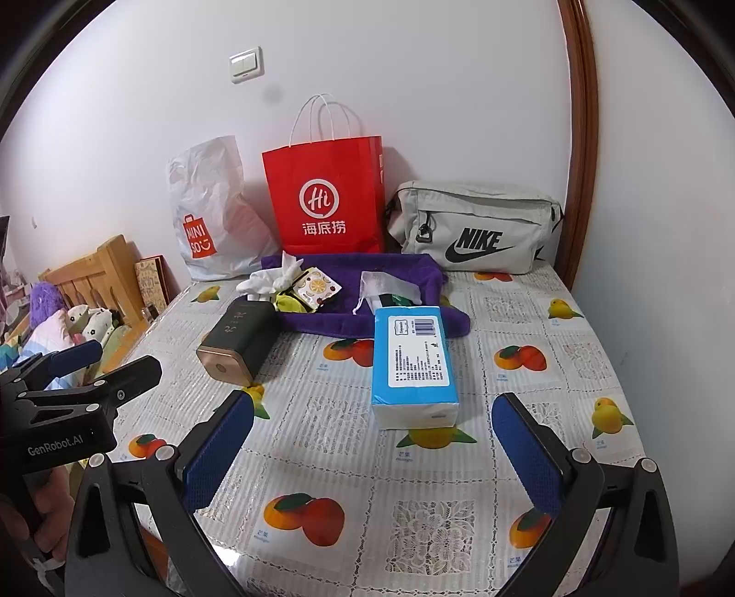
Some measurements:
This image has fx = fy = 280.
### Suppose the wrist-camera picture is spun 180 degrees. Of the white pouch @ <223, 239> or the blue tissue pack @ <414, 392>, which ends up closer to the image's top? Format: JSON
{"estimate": "the blue tissue pack"}

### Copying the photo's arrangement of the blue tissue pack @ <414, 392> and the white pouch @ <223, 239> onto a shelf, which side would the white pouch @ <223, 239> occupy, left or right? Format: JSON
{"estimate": "left"}

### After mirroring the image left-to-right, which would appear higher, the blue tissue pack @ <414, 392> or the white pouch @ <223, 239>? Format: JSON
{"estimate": "the white pouch"}

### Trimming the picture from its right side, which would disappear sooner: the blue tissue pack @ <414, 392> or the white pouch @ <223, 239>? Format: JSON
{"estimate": "the blue tissue pack"}

